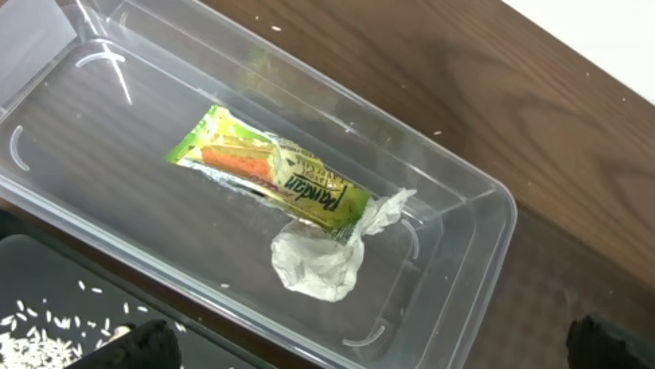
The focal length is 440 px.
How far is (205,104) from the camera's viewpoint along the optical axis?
1.101 ft

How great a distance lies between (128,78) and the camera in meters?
0.331

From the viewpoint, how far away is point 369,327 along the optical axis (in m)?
0.310

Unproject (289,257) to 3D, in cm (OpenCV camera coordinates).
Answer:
(-2.3, 4.7, 28.4)

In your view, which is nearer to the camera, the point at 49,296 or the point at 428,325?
the point at 428,325

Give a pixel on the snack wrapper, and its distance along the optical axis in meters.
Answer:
(273, 175), 0.301 meters

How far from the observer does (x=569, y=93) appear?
1.336 ft

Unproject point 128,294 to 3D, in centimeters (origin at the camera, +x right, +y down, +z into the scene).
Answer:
(-12.7, 7.1, 29.3)

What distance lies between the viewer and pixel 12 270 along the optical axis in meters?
0.286

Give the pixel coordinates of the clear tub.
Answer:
(476, 235)

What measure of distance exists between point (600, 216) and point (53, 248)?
1.410 ft

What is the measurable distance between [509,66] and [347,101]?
230 mm

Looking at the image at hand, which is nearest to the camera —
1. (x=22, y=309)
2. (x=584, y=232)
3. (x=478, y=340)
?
(x=22, y=309)

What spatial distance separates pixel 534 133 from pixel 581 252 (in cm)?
11.3

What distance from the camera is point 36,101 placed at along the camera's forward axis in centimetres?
31.6

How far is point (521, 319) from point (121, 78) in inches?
13.94

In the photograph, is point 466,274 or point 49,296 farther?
point 49,296

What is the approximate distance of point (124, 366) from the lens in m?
0.081

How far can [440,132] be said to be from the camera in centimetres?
37.0
